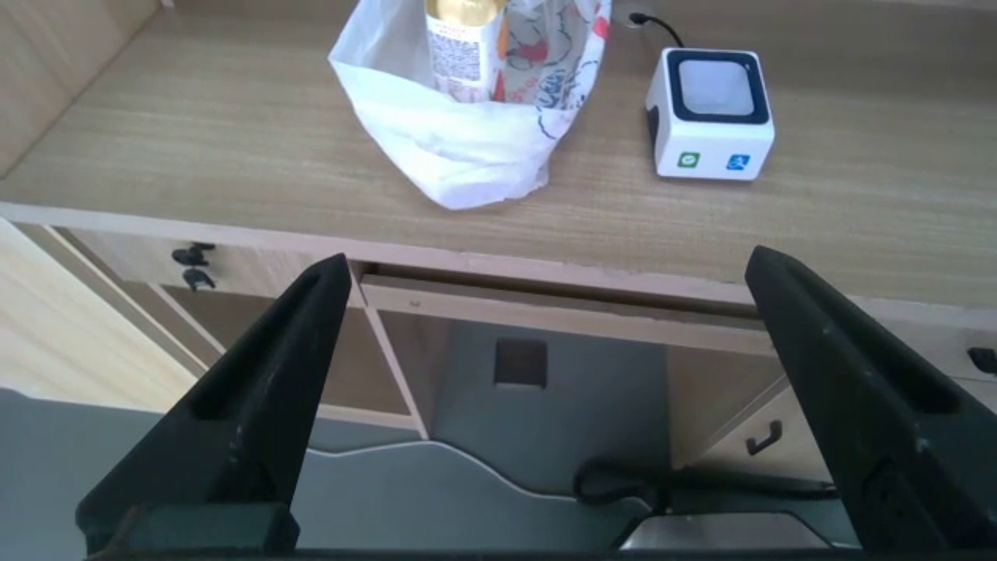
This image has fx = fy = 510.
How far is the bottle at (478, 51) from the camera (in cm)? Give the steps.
True span ~ 6.2 cm
Endpoints: (430, 51), (505, 51)
Apparent span = 505 - 430 = 75 px
Distance from the camera = focal length * true span / apparent span = 510 * 6.2 / 75 = 42.2 cm
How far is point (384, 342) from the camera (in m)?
0.652
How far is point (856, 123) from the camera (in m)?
0.523
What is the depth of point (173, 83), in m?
0.527
